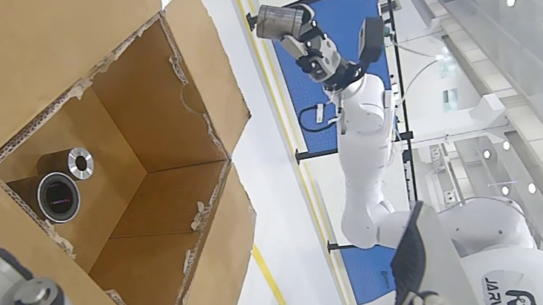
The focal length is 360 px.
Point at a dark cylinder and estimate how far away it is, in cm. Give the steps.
Position in the image: (58, 196)
Edges: (34, 176), (73, 217)
Size in the image = sqrt((73 - 34)^2 + (217 - 176)^2) = 57 px
Physical size: about 5.3 cm
Distance = focal length * physical size / size in the image = 360 * 5.3 / 57 = 33.5 cm
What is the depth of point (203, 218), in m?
0.459
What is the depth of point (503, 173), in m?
5.548
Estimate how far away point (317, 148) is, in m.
3.608
